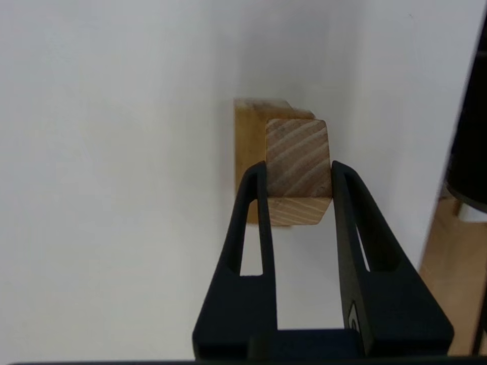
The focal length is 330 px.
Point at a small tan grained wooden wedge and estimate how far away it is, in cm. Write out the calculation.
Pixel: (298, 159)
Endpoints: (266, 173), (331, 169)
Apparent size = √((331 − 266)² + (173 − 169)²) = 65 px
True size ≈ 2.4 cm
Distance = focal length × true size ÷ apparent size = 330 × 2.4 ÷ 65 = 12.2 cm
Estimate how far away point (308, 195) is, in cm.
11.9
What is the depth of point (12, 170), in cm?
18.2
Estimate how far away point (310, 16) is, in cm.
17.0
